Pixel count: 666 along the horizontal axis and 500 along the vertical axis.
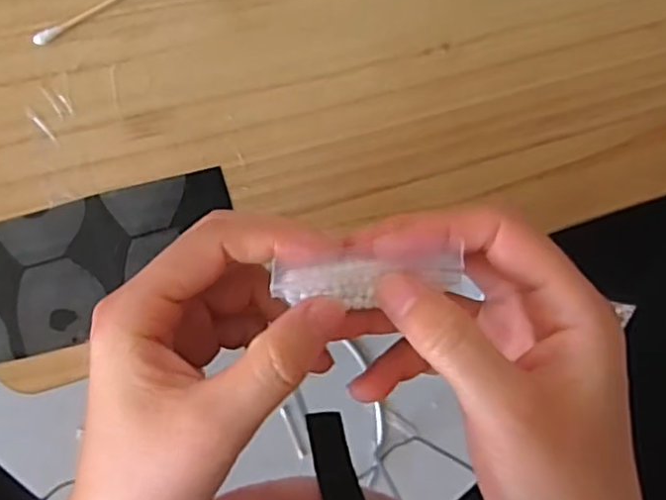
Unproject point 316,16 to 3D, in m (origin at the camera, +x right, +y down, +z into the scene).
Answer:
(-0.008, -0.109, 0.283)

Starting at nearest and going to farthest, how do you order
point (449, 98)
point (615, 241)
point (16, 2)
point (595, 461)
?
1. point (595, 461)
2. point (16, 2)
3. point (449, 98)
4. point (615, 241)

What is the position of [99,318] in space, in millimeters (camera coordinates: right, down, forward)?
(-81, 23, 217)

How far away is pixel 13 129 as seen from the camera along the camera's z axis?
26.1cm

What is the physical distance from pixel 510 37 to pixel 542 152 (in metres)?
0.058

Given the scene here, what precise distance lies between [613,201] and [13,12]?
0.297 metres

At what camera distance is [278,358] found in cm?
20.1

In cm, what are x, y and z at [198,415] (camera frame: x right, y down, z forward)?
(-4.3, 5.1, 20.2)

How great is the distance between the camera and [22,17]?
0.255m

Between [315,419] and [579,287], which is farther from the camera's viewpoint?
[315,419]

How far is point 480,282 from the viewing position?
25.4 cm

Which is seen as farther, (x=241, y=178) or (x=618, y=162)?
(x=618, y=162)

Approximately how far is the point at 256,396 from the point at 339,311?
0.038m

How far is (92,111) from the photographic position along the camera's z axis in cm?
26.7

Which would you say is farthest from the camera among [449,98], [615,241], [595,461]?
[615,241]

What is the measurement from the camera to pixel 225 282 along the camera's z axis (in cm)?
25.6

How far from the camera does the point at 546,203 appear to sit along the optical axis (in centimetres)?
31.7

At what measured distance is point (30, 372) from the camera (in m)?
0.284

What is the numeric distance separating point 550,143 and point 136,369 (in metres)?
0.219

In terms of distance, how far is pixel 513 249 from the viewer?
0.224 m

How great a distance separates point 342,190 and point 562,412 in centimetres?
13.3

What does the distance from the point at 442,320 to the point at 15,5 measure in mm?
220

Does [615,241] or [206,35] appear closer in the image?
[206,35]
